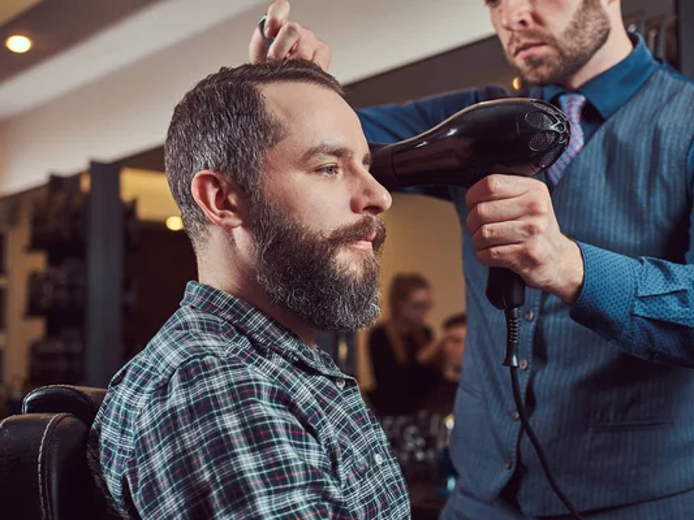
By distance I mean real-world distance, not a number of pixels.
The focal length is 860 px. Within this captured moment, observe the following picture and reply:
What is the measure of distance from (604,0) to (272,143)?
2.51 ft

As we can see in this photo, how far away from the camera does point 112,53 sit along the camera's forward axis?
6.01m

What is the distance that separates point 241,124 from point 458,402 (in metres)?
0.73

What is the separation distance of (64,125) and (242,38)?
9.06ft

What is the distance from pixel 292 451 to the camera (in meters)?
0.94

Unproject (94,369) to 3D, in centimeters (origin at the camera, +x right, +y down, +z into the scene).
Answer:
(-152, 66, 517)

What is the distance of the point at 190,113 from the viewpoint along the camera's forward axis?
4.20ft

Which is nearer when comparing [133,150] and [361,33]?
[361,33]

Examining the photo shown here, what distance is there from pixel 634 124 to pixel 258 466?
92 cm

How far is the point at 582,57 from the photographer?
1.55m

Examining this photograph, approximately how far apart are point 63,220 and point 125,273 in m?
0.58

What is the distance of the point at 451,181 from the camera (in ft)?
4.12

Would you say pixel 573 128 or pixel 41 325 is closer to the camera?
pixel 573 128

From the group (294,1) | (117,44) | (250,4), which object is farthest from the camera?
(117,44)

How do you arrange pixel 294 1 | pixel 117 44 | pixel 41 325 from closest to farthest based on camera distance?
pixel 294 1 → pixel 117 44 → pixel 41 325

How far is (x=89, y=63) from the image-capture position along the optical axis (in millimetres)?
6266

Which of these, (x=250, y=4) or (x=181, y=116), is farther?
(x=250, y=4)

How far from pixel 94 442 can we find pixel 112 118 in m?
5.42

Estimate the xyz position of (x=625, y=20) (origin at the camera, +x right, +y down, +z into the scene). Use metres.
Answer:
(0.83, -0.71, 2.58)

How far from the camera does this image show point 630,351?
1234 millimetres

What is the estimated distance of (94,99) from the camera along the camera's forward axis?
654 centimetres

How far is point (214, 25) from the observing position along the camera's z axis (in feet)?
16.8

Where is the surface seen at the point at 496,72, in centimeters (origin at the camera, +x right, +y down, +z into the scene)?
(63, -79, 365)
